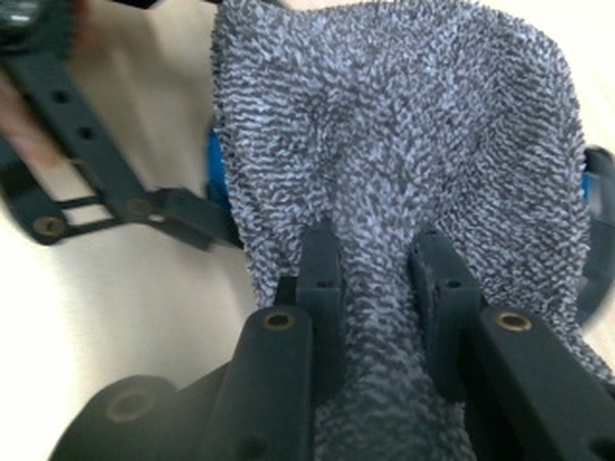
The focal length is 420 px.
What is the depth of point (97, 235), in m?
0.162
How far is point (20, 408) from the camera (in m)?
0.147
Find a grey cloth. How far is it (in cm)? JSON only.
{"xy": [398, 152], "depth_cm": 9.9}
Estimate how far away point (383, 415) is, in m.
0.075
